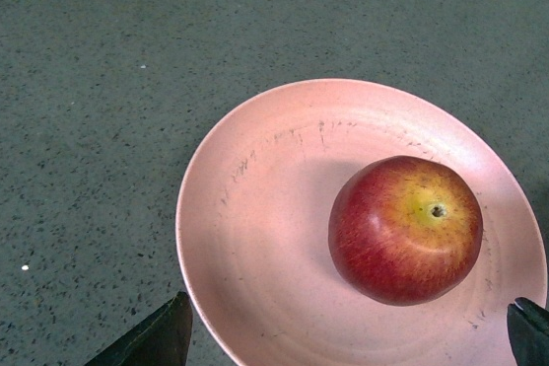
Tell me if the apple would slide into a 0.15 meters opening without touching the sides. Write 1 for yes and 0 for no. 1
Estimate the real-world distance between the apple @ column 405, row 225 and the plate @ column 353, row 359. ~0.082 meters.
